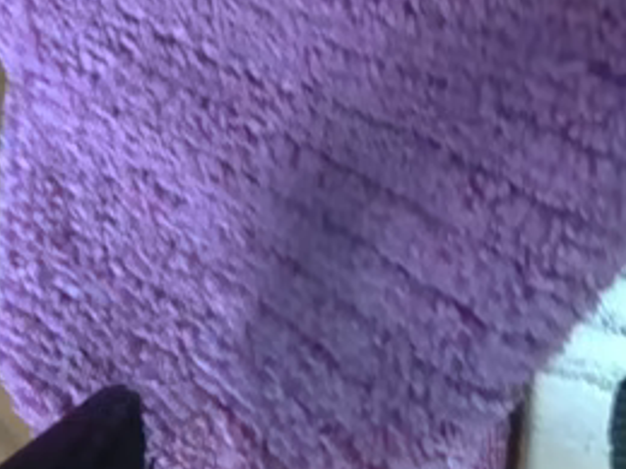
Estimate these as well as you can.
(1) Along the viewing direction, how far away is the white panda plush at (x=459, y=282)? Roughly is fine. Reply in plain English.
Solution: I can't see the white panda plush here.
(2) How far off is the cloth at (x=396, y=87) from whoever took this picture? Roughly is fine. Reply in plain English.
Solution: 4 inches, roughly.
